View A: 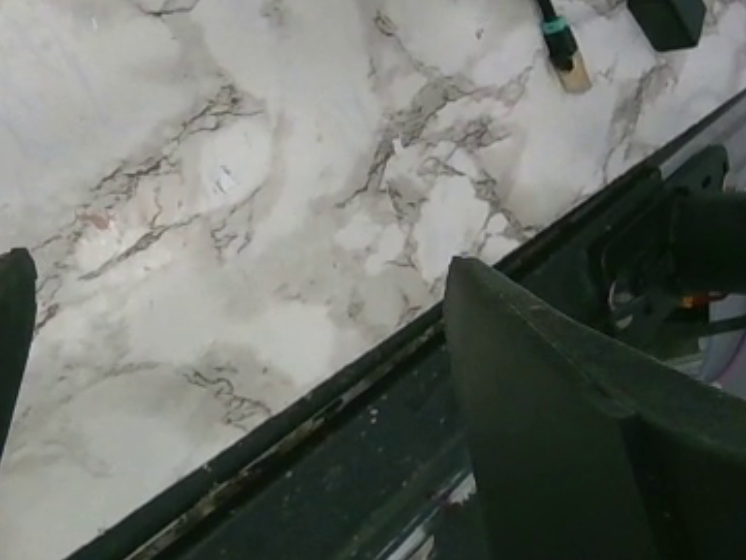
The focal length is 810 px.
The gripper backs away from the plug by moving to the left.
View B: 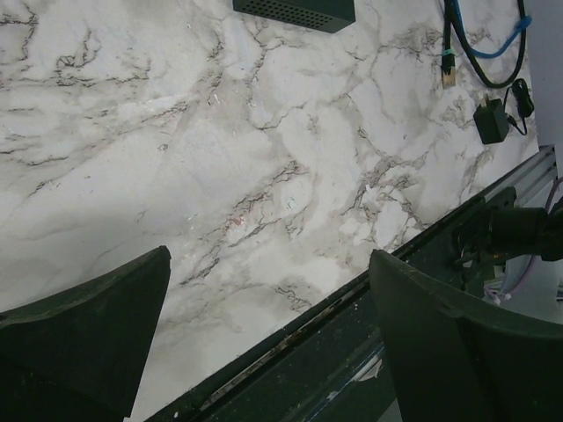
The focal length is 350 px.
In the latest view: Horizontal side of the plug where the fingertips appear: left
